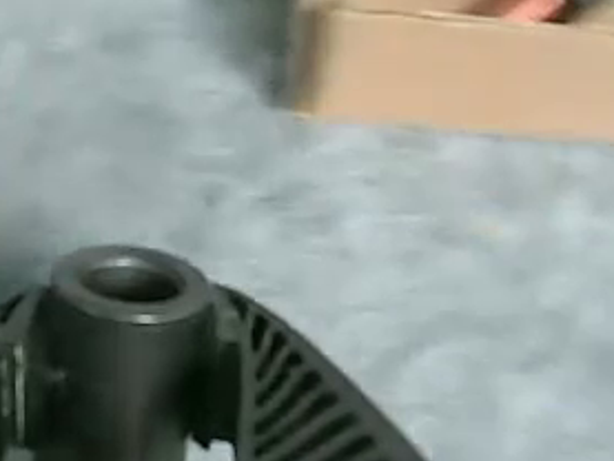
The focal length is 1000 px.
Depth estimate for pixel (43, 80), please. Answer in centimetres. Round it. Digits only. 19
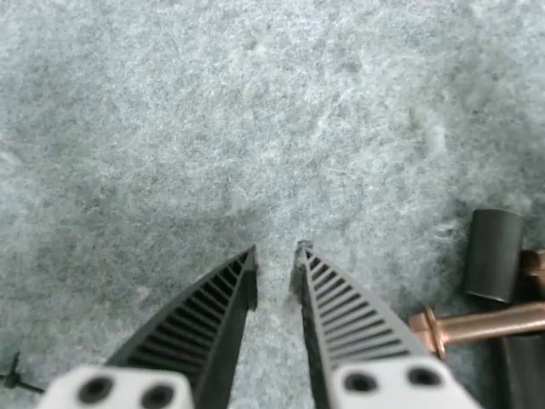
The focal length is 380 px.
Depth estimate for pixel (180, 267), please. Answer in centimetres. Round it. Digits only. 15
